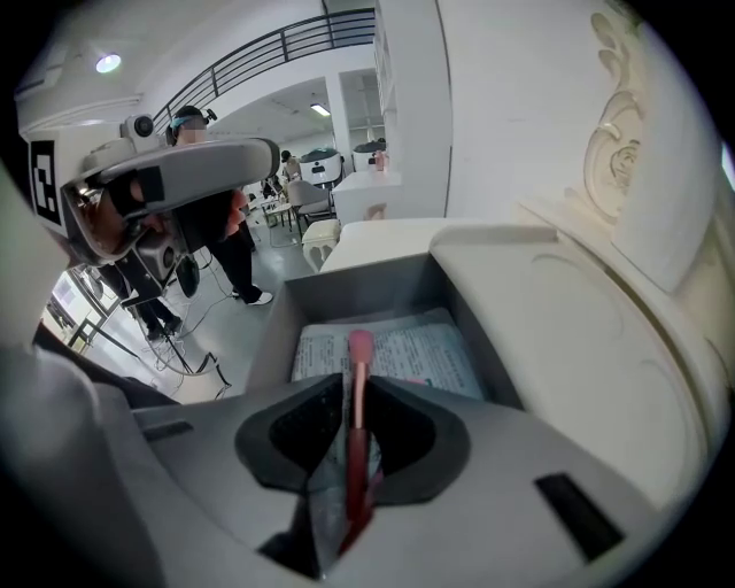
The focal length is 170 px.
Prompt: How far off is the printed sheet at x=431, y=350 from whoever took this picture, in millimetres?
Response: Looks like 119 mm.

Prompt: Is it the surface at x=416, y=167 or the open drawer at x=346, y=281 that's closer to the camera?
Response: The open drawer at x=346, y=281 is closer.

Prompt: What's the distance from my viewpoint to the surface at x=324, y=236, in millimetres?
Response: 1265 mm or so.

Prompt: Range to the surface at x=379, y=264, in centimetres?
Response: Around 12.7 cm.

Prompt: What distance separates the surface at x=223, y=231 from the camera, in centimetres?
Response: Roughly 12.3 cm.

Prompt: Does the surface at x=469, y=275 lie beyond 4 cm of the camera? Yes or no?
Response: yes

